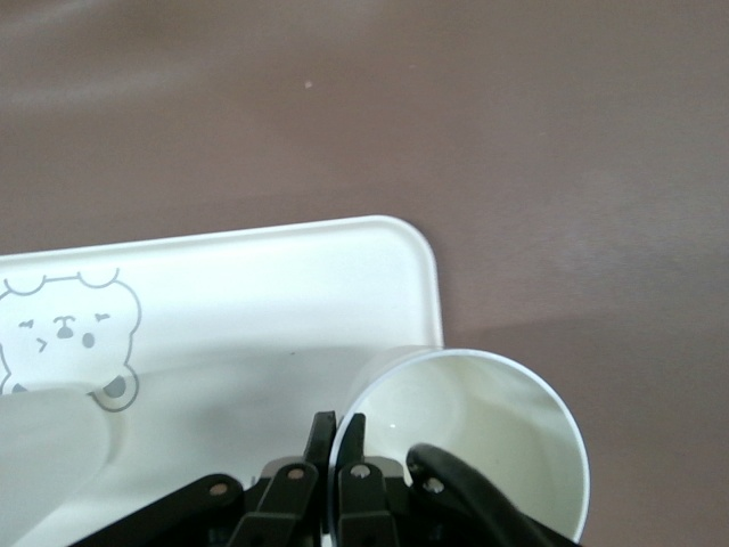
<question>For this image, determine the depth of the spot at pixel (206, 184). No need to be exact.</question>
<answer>Somewhere near 28 cm.</answer>
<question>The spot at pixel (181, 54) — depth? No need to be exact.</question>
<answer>Maybe 28 cm.</answer>
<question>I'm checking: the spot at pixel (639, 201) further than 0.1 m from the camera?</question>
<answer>Yes.</answer>
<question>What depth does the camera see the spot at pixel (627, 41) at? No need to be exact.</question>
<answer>Around 26 cm.</answer>
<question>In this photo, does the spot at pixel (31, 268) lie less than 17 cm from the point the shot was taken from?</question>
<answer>No.</answer>
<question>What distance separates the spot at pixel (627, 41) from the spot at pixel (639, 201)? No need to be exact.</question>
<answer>About 10 cm.</answer>
